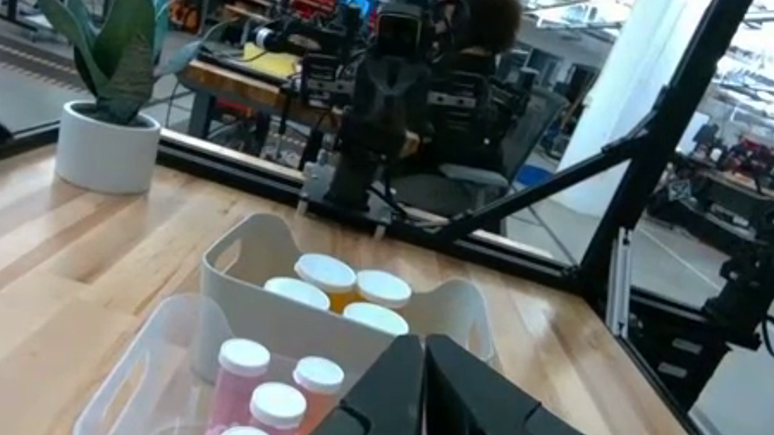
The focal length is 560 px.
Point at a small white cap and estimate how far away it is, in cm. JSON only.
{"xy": [279, 404], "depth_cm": 27.8}
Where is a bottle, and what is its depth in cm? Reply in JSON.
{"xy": [245, 356], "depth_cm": 30.9}
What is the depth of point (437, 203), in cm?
76.3
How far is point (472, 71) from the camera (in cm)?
58.6
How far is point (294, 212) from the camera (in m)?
0.73
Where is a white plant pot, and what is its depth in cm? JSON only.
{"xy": [107, 152], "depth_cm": 57.3}
